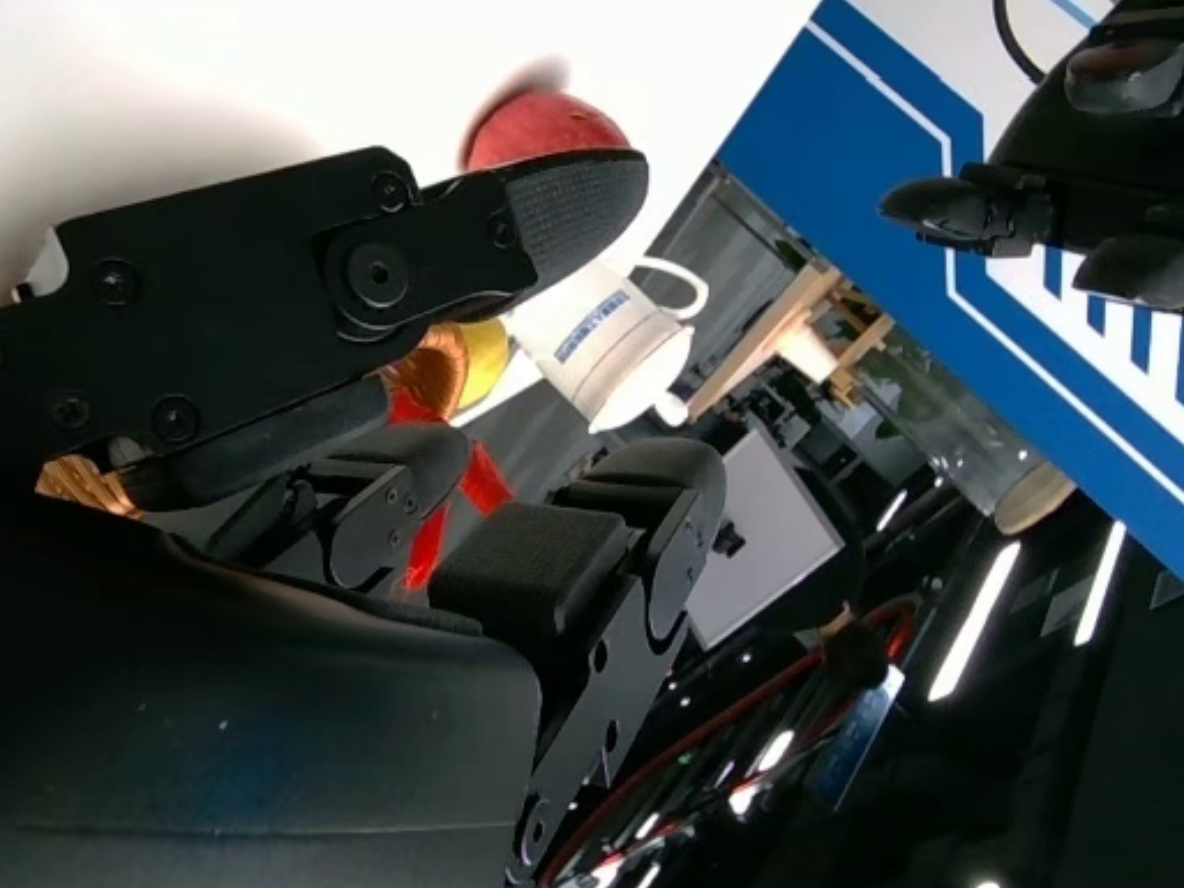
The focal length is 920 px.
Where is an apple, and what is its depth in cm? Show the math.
Position in the image: (545, 121)
Endpoints: (466, 134), (605, 113)
Apparent span = √((605 - 466)² + (134 - 113)²) = 141 px
Real span ≈ 6.5 cm
Distance = focal length × real span / apparent span = 920 × 6.5 / 141 = 42.4 cm
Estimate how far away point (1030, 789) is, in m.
3.117
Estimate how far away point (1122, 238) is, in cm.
29.3
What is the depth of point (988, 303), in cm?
113.2
